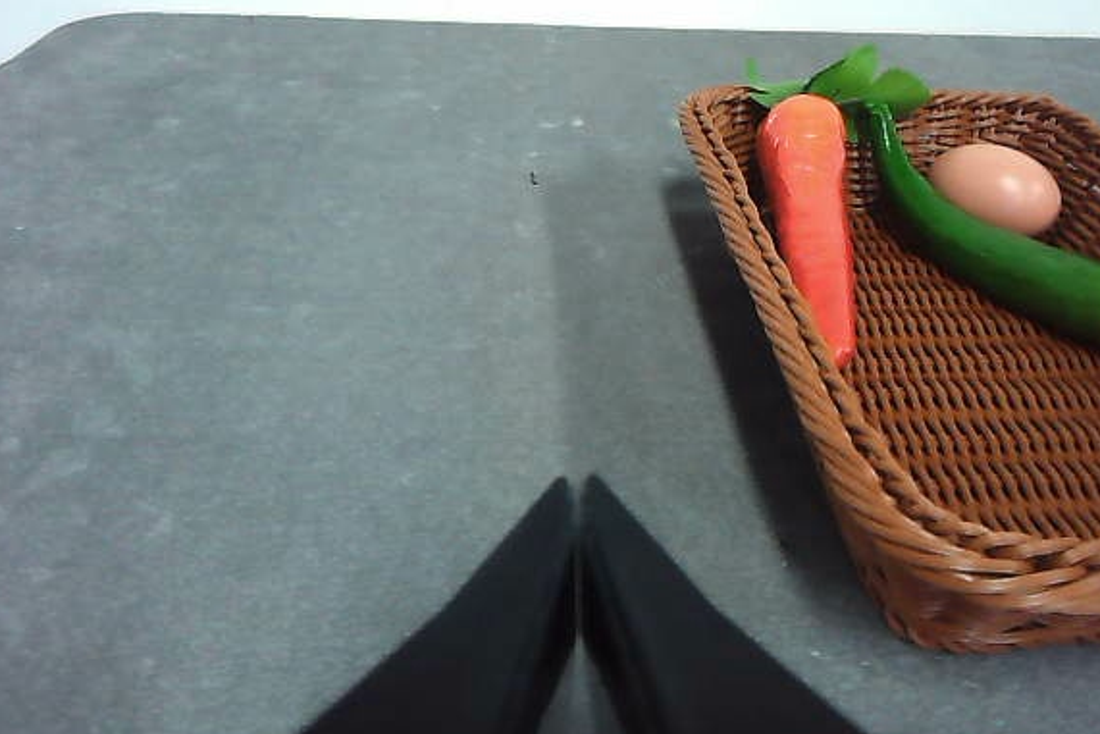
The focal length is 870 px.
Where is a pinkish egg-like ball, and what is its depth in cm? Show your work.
Location: (993, 183)
Edges: (940, 155), (1059, 214)
Size in pixels = √((1059 - 940)² + (214 - 155)²) = 133 px
Physical size ≈ 5.8 cm
Distance = focal length · physical size / size in pixels = 870 · 5.8 / 133 = 37.9 cm
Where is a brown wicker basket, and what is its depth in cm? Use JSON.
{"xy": [950, 465], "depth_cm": 29.2}
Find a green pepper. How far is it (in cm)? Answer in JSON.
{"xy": [1016, 259], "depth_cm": 35.6}
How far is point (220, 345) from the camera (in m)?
0.346
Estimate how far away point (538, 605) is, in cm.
8.6
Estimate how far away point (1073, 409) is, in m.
0.317
